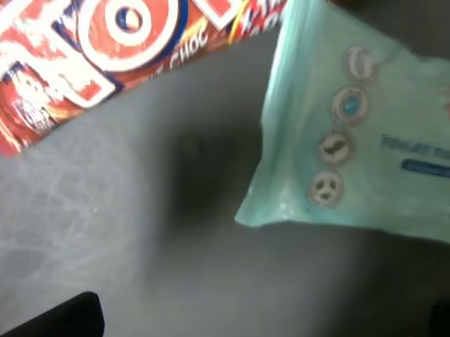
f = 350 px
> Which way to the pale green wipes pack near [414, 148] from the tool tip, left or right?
Right
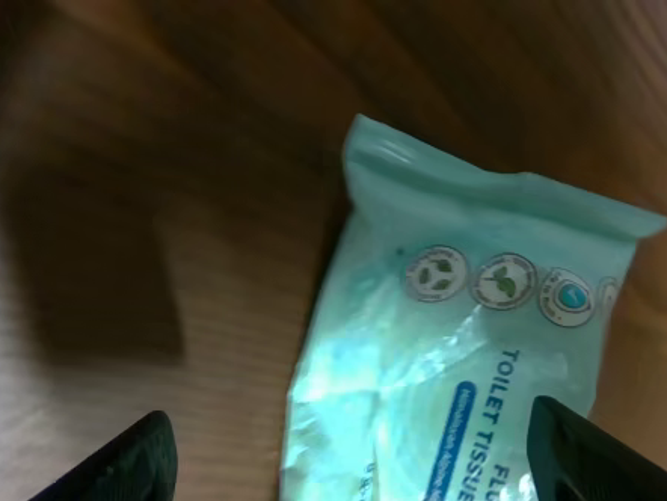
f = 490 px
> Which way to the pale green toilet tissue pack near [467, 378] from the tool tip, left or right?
Right
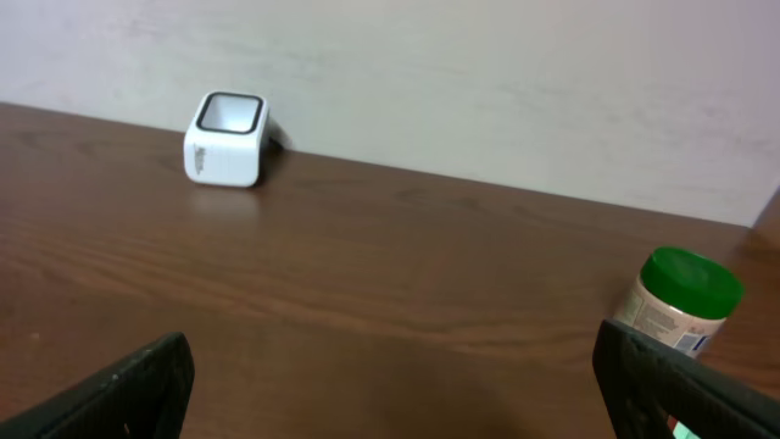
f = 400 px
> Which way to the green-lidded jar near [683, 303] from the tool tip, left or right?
Right
